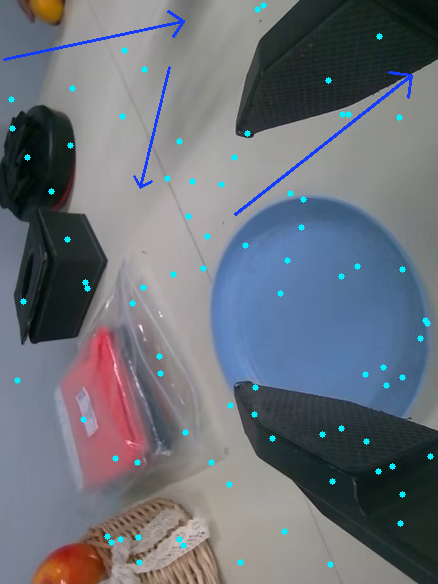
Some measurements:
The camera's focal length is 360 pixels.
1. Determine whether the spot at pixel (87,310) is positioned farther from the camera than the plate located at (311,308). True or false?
True
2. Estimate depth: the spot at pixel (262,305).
31.7 centimetres
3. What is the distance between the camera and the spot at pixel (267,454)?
7.4 centimetres
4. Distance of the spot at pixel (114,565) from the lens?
33.8 centimetres
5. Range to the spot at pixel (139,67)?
46.6 centimetres
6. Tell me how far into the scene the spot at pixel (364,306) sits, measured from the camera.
24.7 centimetres
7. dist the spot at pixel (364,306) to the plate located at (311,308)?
4.4 centimetres
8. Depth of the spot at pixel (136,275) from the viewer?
48.8 centimetres
